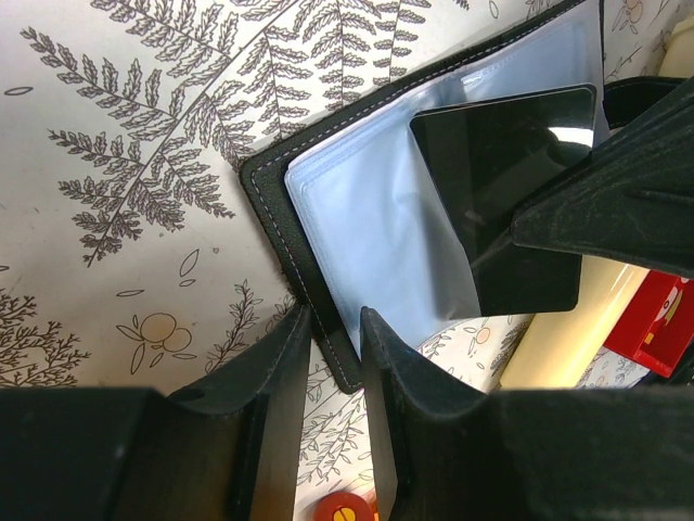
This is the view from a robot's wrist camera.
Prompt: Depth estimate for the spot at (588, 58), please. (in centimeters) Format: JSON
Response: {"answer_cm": 16.3}

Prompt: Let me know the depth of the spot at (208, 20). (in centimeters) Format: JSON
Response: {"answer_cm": 10.6}

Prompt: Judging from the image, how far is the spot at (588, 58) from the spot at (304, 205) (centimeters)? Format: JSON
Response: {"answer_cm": 12.8}

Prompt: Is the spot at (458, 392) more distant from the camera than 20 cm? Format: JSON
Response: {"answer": false}

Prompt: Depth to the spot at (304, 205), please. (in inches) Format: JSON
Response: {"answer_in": 5.2}

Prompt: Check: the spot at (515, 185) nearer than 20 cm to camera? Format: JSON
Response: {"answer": true}

